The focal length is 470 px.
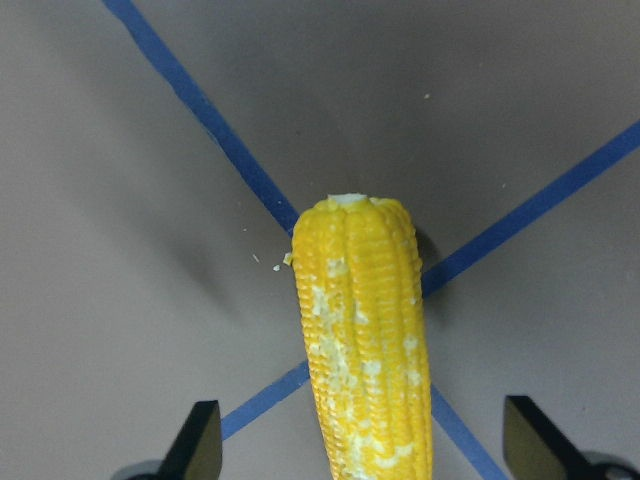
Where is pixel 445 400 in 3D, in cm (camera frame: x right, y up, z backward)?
(5.9, -8.1, -23.5)

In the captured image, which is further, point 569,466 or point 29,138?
point 29,138

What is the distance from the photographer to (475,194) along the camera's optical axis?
0.692ft

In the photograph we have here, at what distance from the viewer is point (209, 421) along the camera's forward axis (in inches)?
5.08

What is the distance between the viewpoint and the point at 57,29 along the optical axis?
199mm

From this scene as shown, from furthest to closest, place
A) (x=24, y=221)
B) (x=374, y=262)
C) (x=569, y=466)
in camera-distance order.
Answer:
1. (x=24, y=221)
2. (x=374, y=262)
3. (x=569, y=466)

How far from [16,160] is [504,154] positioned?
0.220 metres

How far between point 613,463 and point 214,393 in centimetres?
18.4

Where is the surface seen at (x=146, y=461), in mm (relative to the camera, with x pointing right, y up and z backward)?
(-97, -118, -248)

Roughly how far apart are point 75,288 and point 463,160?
193mm

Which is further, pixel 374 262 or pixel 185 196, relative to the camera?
pixel 185 196

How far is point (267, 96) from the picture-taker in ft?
0.670

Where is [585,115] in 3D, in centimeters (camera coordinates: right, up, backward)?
(11.1, 5.3, -20.1)

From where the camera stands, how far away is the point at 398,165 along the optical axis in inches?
8.25

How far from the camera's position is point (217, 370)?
0.235 metres

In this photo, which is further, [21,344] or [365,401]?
[21,344]

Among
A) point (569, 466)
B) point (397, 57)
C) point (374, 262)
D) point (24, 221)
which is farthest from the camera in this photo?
point (24, 221)

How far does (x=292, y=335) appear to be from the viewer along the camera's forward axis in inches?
9.02

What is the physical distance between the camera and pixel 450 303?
0.731 ft

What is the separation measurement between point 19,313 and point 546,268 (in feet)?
0.838

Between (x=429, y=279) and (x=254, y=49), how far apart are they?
0.129 m

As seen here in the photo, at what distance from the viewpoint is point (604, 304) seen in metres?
0.220

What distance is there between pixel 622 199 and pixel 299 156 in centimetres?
14.6
